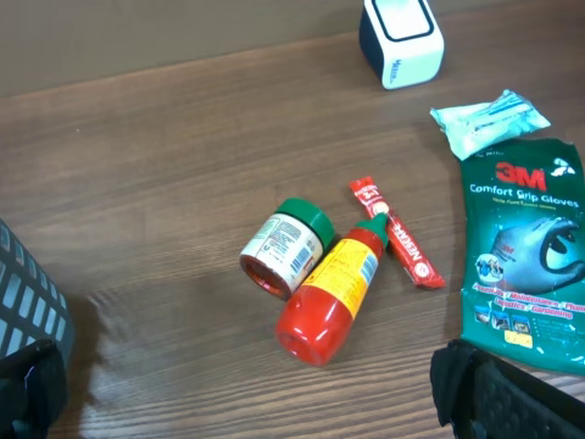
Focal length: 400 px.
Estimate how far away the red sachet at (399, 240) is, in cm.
45.5
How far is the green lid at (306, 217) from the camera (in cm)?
42.0
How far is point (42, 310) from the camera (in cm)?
32.7
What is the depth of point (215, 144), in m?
0.54
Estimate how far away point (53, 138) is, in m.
0.56
